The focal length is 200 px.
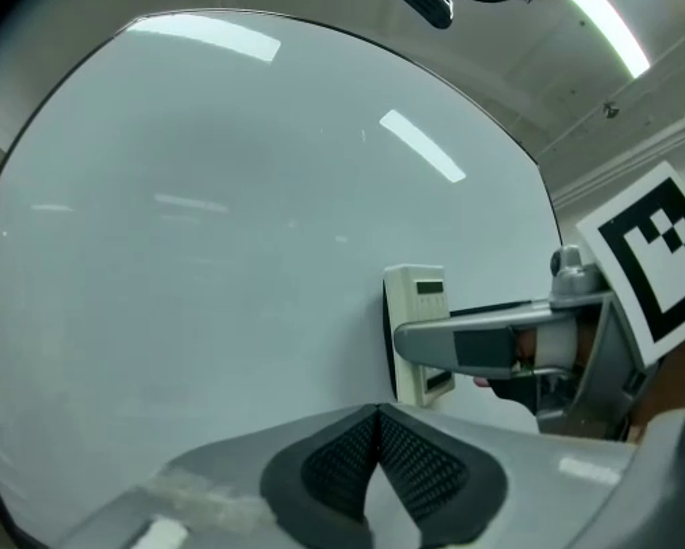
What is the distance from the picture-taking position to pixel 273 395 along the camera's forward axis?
0.149 meters

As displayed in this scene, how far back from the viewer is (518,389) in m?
0.102

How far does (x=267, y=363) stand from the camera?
15.6cm

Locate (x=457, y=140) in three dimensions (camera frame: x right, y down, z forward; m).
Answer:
(0.240, -0.299, 0.365)

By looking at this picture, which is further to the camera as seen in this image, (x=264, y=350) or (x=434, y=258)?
(x=434, y=258)

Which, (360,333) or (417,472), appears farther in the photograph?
(360,333)

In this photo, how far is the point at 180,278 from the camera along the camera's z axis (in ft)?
0.490

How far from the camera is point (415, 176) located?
277 mm

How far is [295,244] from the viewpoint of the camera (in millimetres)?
190

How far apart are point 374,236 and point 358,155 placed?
0.377 ft

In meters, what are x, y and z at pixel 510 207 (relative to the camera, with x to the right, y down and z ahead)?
(0.393, -0.174, 0.385)

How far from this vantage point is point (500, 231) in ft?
1.100

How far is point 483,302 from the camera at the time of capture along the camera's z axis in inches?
10.29

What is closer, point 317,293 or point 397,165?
point 317,293

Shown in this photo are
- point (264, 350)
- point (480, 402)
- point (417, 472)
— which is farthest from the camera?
point (480, 402)

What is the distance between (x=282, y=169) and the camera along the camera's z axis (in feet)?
0.676

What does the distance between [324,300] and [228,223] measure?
0.112m

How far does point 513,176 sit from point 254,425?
77.5cm

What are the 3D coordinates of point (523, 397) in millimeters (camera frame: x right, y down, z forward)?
(132, 88, 98)

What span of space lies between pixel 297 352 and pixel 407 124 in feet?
1.288

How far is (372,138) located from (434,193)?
0.400ft

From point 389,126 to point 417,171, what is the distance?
94 mm

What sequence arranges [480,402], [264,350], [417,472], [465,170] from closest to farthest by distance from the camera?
[417,472] → [264,350] → [480,402] → [465,170]
